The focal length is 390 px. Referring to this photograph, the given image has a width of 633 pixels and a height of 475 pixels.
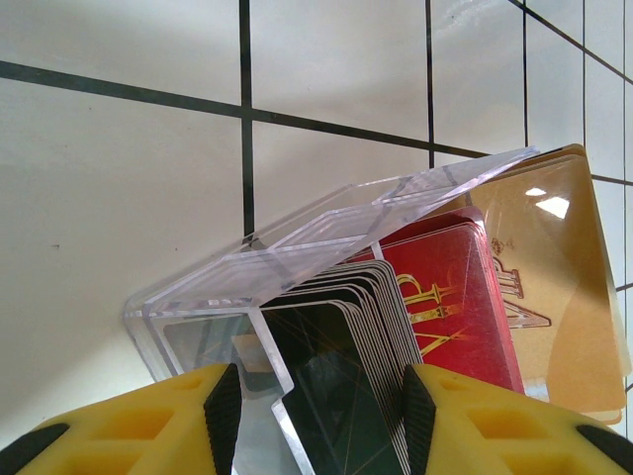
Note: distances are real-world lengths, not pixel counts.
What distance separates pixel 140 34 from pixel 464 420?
0.12 metres

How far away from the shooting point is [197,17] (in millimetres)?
120

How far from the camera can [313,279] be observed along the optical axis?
0.09m

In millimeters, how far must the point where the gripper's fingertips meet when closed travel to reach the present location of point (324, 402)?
5

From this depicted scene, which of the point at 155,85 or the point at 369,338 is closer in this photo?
the point at 369,338

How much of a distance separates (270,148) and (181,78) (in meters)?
0.04

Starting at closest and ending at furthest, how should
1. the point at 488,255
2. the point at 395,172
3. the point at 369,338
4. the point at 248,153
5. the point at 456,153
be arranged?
the point at 369,338 → the point at 488,255 → the point at 248,153 → the point at 395,172 → the point at 456,153

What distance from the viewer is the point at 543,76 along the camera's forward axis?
0.27m

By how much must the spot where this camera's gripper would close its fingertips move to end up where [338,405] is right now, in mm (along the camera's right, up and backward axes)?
(4, -4, 5)

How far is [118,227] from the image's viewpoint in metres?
0.11

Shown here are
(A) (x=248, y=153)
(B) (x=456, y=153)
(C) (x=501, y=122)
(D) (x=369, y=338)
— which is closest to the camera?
(D) (x=369, y=338)

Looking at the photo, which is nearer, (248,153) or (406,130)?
(248,153)

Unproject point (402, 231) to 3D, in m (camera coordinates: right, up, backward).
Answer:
(0.024, 0.002, -0.110)

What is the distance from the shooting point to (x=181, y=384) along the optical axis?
3.13 inches

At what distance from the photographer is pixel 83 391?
102 millimetres

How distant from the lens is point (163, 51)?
0.11m

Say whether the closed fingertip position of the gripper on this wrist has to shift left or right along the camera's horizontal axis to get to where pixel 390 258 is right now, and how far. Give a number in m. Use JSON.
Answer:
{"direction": "right", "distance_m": 0.020}

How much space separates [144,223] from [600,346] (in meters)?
0.15

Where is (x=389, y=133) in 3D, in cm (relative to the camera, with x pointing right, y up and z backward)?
(3.3, 4.7, -17.3)

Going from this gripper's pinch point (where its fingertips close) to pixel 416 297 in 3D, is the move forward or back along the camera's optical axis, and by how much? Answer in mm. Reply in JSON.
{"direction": "forward", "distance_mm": 17}

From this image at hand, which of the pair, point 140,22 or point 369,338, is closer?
point 369,338

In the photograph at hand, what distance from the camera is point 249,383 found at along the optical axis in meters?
0.10

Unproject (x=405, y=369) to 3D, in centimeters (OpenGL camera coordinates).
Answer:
(2.1, -3.1, -9.2)

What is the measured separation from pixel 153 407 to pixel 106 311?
0.04 meters

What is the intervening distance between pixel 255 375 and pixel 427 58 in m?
0.17

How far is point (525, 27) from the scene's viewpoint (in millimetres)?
249

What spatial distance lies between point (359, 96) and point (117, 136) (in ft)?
0.32
